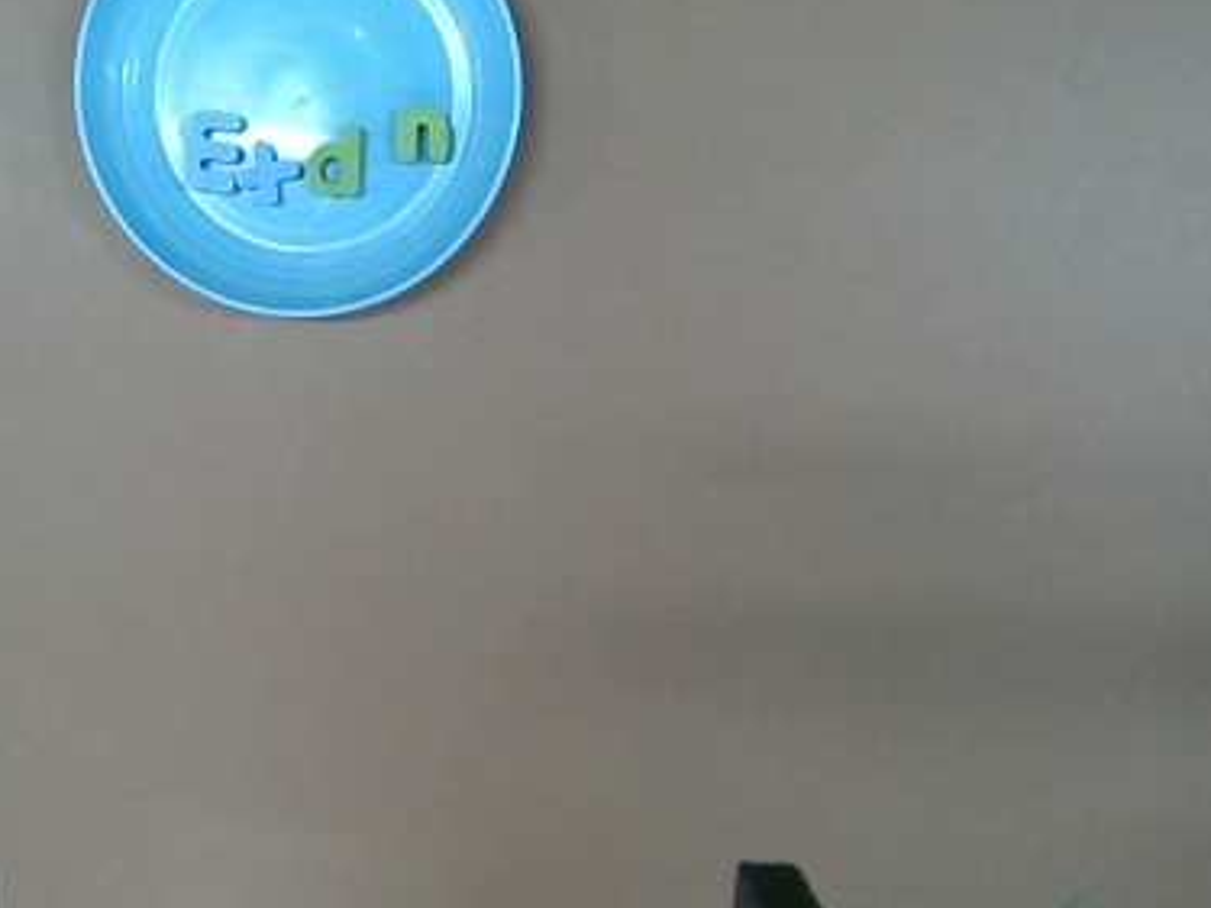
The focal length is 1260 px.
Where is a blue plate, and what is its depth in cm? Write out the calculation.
Location: (298, 40)
Endpoints: (75, 85), (521, 85)
Size in the image = 521 - 75 = 446 px
True size: about 19.9 cm
Distance from the camera = focal length * true size / size in the image = 1260 * 19.9 / 446 = 56.2 cm
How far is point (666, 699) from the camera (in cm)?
61.4
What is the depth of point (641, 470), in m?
0.60
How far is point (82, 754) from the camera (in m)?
0.63
